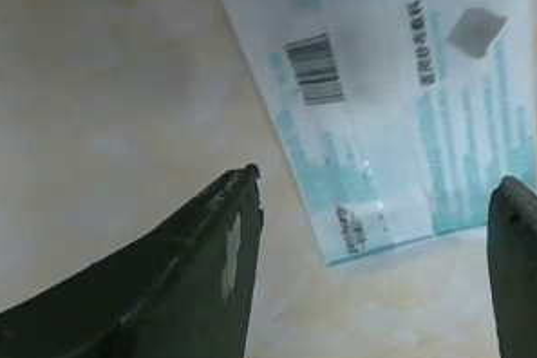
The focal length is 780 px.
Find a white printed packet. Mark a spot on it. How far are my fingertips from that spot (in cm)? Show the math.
Where the fingertips would meet: pixel (367, 197), depth ≈ 14.9 cm
White printed packet: pixel (384, 24), depth ≈ 15.7 cm
Ahead = object depth - fingertip depth = 15.7 - 14.9 = 0.8 cm
Right of the fingertips ≈ 0.3 cm
Down from the fingertips ≈ -3.4 cm
Total distance = √(ahead² + right² + down²) = √(0.8² + 0.3² + (-3.4)²) = 3.5 cm
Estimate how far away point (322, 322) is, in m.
0.23
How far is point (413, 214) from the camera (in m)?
0.20
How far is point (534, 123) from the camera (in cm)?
18.4
